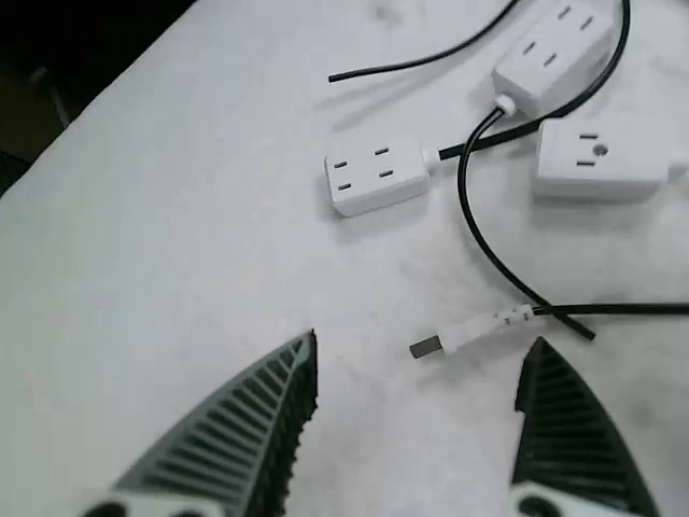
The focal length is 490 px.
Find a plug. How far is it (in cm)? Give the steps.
Location: (551, 64)
Edge pixels: (530, 30), (585, 86)
Size in the image = sqrt((585 - 530)^2 + (86 - 30)^2) = 78 px
True size ≈ 3.2 cm
Depth = focal length * true size / size in the image = 490 * 3.2 / 78 = 20.1 cm
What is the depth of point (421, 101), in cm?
21.9
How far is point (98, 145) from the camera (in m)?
0.283
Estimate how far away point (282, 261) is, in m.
0.230
